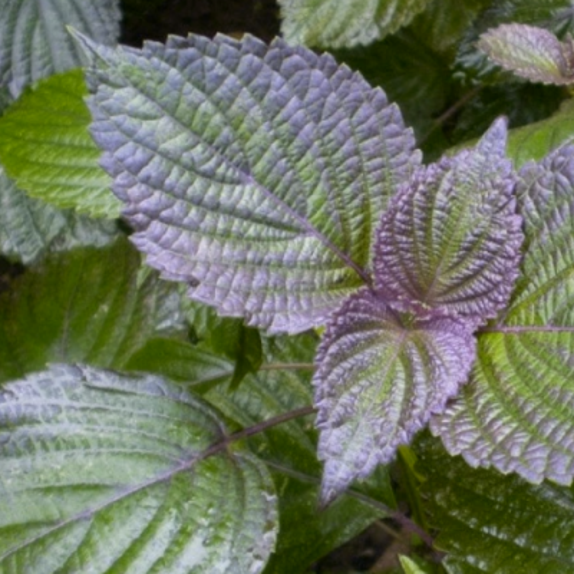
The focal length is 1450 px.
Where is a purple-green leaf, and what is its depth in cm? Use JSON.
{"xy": [250, 171], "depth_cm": 29.0}
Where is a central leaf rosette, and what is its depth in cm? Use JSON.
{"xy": [418, 309], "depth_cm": 30.1}
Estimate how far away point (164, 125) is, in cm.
28.4
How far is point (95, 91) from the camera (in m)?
0.281
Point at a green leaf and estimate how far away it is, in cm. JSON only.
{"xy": [382, 382], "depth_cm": 28.4}
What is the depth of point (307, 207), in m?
0.294
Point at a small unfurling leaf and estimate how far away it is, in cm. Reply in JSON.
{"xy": [547, 50], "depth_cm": 37.7}
